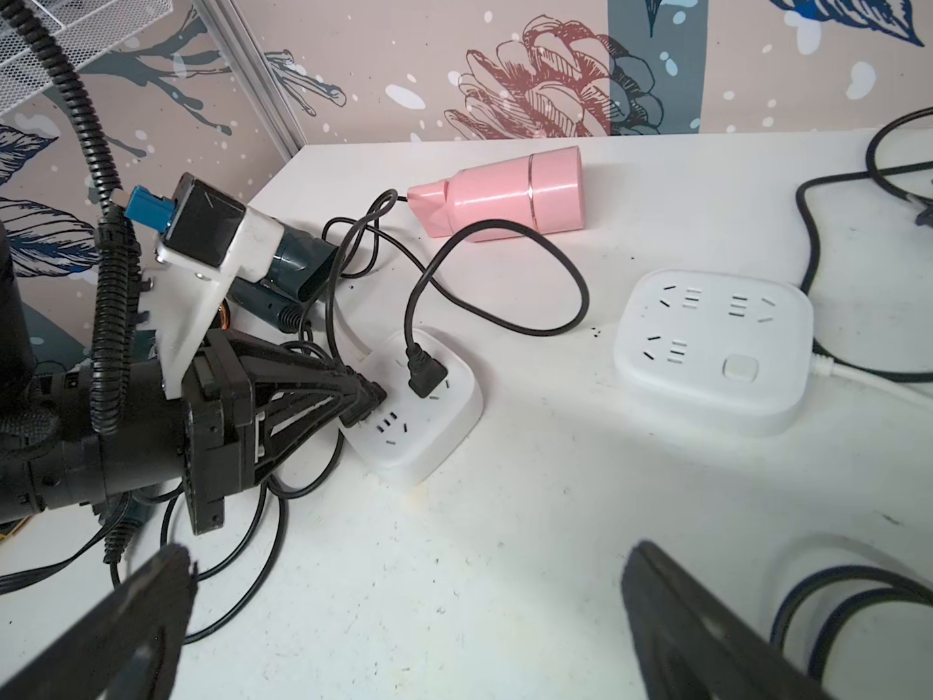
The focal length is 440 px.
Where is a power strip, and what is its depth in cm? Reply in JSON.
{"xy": [414, 431], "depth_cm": 30.3}
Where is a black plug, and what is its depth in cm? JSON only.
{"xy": [427, 371], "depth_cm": 31.5}
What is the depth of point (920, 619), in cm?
19.0
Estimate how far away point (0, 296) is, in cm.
15.6
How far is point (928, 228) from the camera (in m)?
0.293
